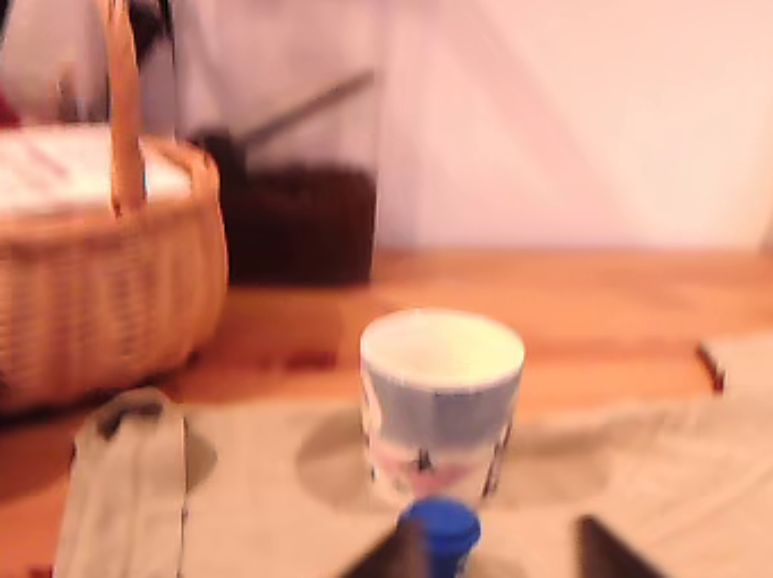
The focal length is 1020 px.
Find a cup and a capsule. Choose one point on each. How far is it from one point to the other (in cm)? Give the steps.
Cup: pixel (440, 402), depth ≈ 47.5 cm
Capsule: pixel (440, 551), depth ≈ 42.5 cm
Gap across the image ≈ 5.8 cm
Depth gap = 47.5 - 42.5 = 5.0 cm
Straight-line distance = √(gap across the image² + depth gap²) = √(5.8² + 5.0²) = 7.7 cm
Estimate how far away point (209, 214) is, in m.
0.60
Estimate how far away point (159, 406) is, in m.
0.54
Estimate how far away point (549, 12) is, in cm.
81.3
